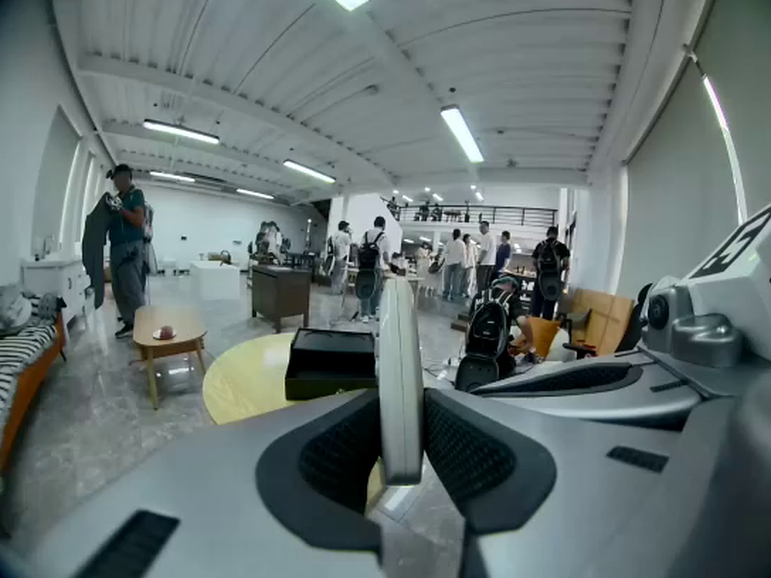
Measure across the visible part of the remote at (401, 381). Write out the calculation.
Actual span ≈ 2.2 cm
Edge pixels: (377, 381), (423, 381)
Apparent span = 423 - 377 = 46 px
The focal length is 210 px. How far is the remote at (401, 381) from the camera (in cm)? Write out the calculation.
Distance from the camera = focal length · actual span / apparent span = 210 · 2.2 / 46 = 10.0 cm
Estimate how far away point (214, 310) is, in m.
2.636
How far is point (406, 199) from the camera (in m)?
5.121
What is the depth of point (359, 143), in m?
3.177
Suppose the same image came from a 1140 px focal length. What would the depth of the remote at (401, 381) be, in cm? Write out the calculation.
Distance from the camera = focal length · actual span / apparent span = 1140 · 2.2 / 46 = 54.5 cm
